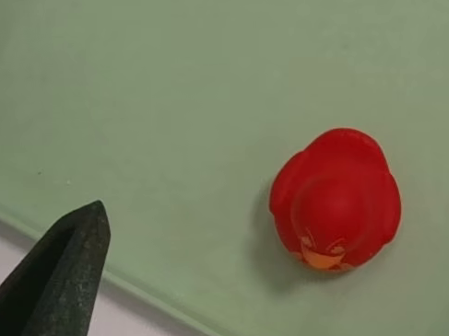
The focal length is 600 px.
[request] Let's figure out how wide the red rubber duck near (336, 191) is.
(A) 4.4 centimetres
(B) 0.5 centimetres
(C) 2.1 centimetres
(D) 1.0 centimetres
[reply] A
